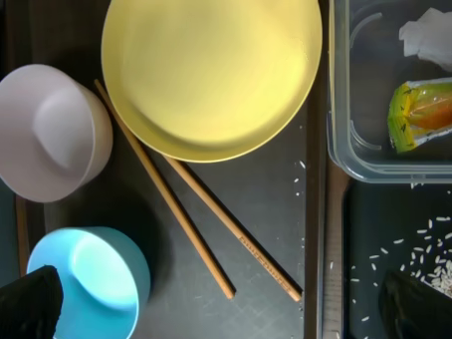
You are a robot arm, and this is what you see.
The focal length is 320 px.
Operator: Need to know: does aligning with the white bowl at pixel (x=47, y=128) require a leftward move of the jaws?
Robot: Yep.
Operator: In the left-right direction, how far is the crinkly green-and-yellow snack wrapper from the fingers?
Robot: 15.0 cm right.
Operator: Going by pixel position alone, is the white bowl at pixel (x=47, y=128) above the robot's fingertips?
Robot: Yep.
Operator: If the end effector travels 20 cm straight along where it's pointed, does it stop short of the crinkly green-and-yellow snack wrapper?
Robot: Nope.
